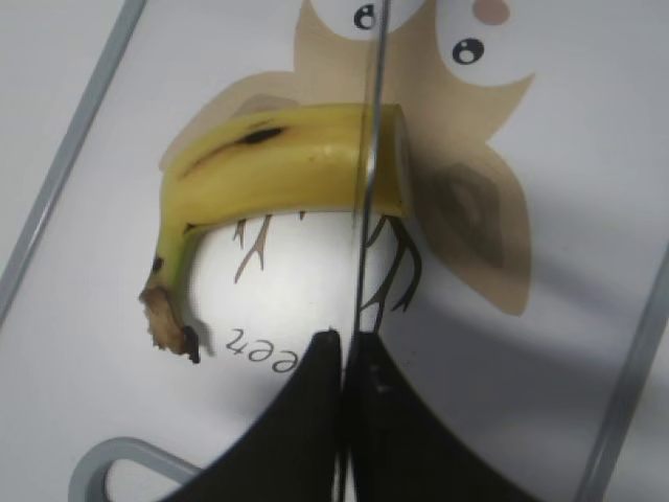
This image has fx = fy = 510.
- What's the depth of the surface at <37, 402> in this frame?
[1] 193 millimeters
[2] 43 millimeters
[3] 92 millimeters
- 1
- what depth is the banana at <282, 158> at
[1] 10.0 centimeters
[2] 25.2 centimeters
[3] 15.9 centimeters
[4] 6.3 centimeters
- 3
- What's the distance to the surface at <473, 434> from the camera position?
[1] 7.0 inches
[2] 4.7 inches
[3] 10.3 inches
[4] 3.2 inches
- 1
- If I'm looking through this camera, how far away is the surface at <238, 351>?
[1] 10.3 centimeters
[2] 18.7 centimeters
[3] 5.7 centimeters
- 2
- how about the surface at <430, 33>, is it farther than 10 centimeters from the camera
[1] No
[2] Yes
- 2
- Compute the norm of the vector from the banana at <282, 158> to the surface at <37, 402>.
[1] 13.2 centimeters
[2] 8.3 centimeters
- 1
